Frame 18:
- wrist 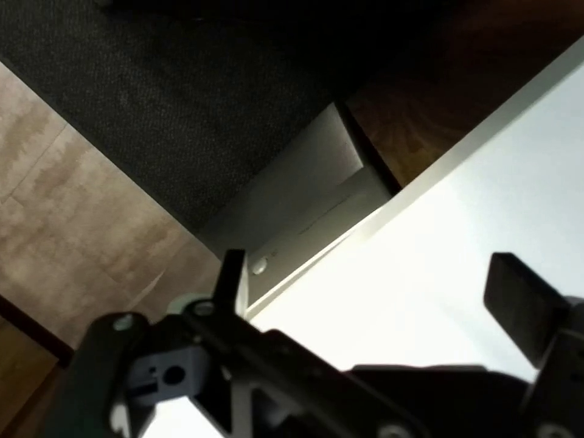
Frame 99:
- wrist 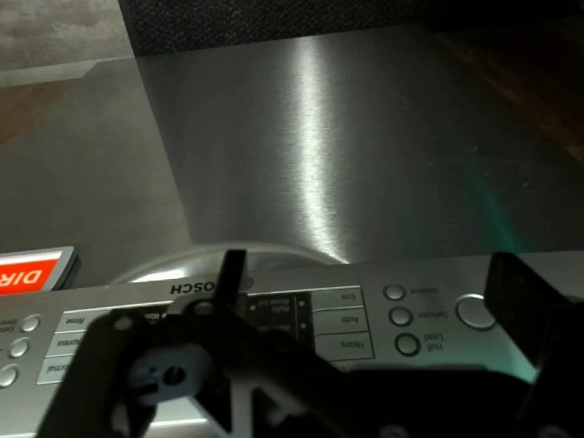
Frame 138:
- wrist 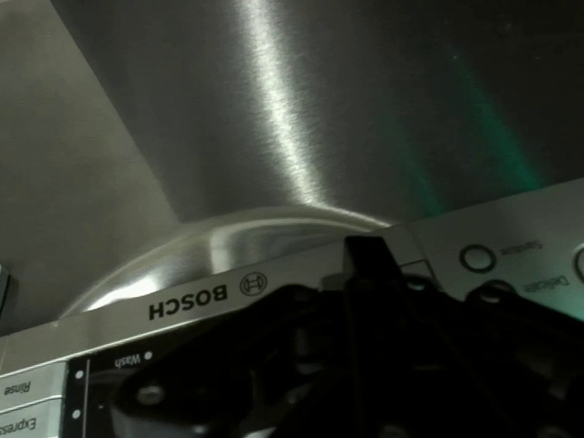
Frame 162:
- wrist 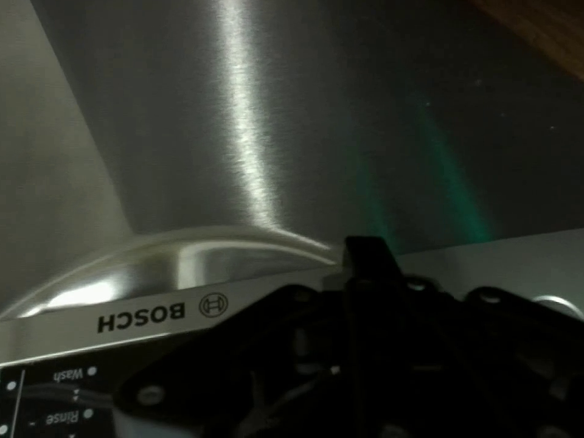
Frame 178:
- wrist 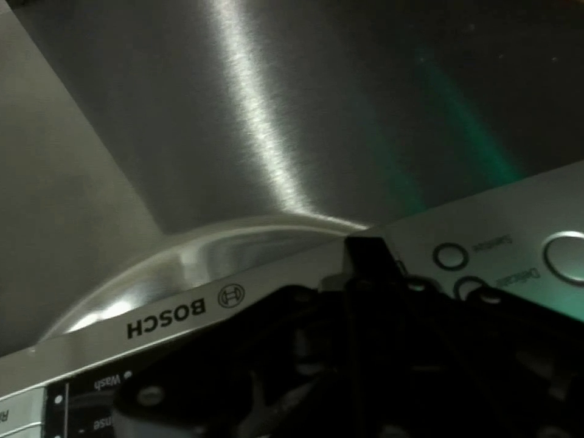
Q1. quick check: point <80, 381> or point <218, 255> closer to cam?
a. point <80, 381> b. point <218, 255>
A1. a

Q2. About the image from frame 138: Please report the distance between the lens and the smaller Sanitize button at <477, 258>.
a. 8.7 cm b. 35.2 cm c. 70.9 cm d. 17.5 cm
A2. d

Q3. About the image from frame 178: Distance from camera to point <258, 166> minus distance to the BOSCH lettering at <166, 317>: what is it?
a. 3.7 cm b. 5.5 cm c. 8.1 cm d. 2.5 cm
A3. c

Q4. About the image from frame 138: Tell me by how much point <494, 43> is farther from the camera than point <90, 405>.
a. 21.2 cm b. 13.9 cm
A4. b

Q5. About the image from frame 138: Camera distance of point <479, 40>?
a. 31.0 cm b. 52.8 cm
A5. a

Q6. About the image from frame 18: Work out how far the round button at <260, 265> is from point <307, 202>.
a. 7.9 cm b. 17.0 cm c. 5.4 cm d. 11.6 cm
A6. d

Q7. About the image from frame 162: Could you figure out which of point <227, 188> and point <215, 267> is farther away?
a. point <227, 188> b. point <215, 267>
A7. a

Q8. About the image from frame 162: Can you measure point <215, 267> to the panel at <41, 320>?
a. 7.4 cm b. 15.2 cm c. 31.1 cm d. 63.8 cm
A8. a

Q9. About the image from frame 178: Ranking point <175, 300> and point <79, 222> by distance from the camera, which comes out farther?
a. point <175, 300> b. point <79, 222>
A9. b

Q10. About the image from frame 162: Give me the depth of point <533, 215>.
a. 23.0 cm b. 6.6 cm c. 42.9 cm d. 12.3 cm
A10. a

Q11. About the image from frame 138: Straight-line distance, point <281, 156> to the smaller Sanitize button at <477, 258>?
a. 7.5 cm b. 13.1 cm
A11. b

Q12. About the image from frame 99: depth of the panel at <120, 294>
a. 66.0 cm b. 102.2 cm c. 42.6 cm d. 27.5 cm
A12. d

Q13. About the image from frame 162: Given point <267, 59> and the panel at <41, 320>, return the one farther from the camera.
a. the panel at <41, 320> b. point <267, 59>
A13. b

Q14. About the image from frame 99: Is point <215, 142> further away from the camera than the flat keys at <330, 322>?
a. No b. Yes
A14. b

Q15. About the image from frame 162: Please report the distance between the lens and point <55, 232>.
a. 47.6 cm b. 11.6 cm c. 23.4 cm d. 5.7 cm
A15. c

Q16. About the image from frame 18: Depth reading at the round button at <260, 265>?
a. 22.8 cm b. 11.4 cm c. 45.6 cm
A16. c

